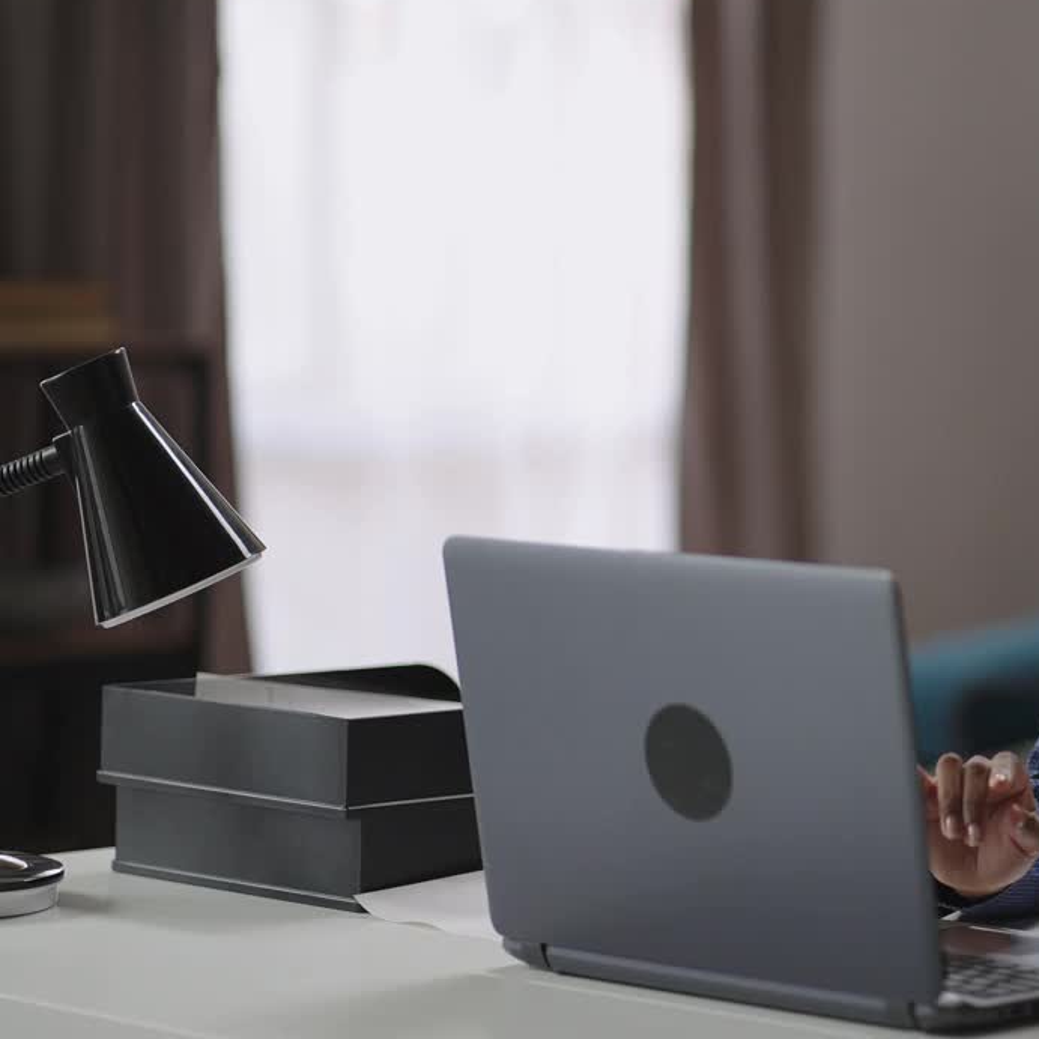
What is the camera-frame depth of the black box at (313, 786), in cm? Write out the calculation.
Opposite edges: (97, 779), (468, 762)
Actual span across the view ≈ 25.0 cm
Span in the image = √((468 - 97)² + (779 - 762)²) = 371 px
Focal length ≈ 4910 px
Depth = focal length · actual span / span in the image = 4910 · 25.0 / 371 = 330.9 cm
